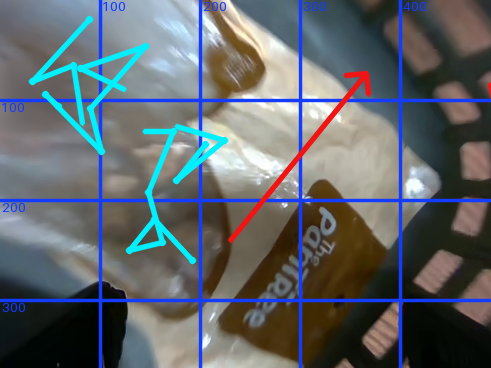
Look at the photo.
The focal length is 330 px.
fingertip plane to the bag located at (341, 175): 0.052 m
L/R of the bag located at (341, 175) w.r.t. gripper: right
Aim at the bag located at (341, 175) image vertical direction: up
